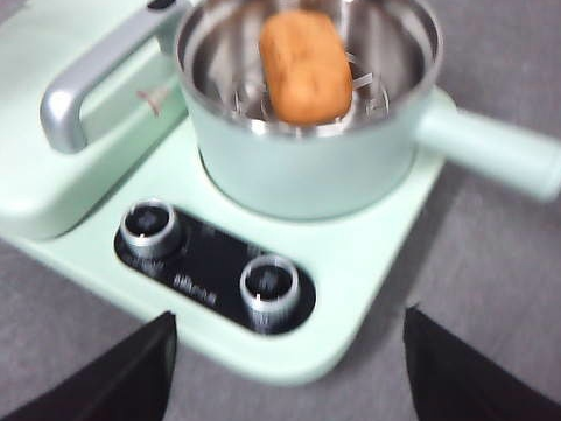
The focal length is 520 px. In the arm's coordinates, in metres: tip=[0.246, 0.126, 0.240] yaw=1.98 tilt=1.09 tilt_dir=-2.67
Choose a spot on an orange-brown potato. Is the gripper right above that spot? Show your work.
Orange-brown potato: pixel (303, 54)
Where the gripper would land: below the image
Gap right in the image ~ 0.000 m
Gap up in the image ~ 0.207 m
Image right, in the arm's axes = (cos(yaw), sin(yaw)) = (cos(1.98), sin(1.98)) = (-0.398, 0.917)
Image up, in the arm's axes = (-sin(yaw), cos(yaw)) = (-0.917, -0.398)
Move = gap right * image right + gap up * image up = 0.000 * (-0.398, 0.917) + 0.207 * (-0.917, -0.398) = (-0.190, -0.082) m
Target = tip + move = (0.246, 0.126) + (-0.190, -0.082) = (0.056, 0.044) m
Length of the move = sqrt((-0.190)**2 + (-0.082)**2) = 0.207 m
Lined up (within 0.02 m)? 0.207 >= 0.02, so no
